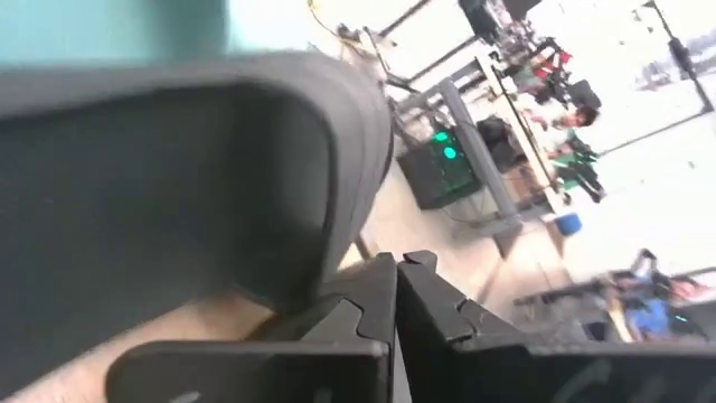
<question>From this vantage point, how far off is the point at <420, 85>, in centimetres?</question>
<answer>Estimated at 310.2cm.</answer>
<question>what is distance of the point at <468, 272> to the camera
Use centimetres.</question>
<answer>Around 293.4cm.</answer>
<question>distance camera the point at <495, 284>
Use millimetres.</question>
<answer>The depth is 3261mm.</answer>
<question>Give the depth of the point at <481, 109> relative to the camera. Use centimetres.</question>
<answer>I'd say 281.9cm.</answer>
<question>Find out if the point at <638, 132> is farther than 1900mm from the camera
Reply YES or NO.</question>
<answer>YES.</answer>
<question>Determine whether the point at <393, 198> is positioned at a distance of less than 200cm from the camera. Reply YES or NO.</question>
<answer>NO.</answer>
